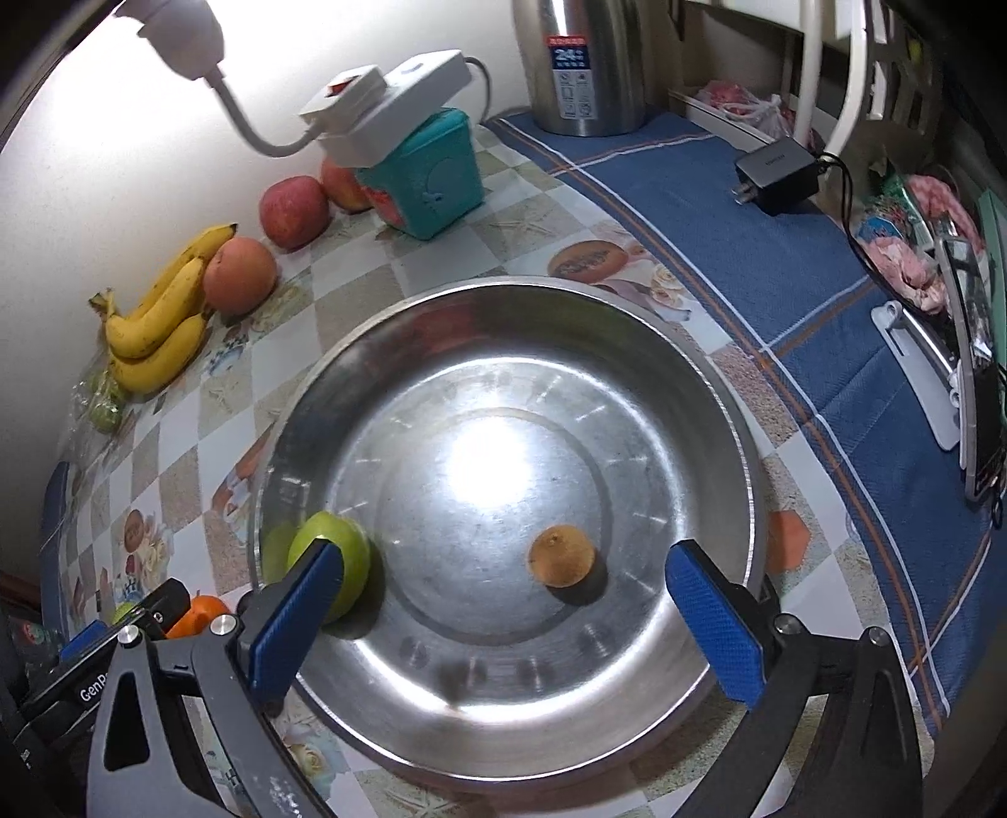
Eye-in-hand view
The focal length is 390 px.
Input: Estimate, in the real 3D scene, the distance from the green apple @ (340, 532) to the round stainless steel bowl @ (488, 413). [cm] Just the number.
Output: 9.2
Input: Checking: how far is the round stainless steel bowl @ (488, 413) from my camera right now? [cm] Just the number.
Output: 19.5
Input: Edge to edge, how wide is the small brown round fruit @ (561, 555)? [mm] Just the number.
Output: 26
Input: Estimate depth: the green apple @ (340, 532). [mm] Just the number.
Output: 156
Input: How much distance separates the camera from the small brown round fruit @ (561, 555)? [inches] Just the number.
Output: 5.5
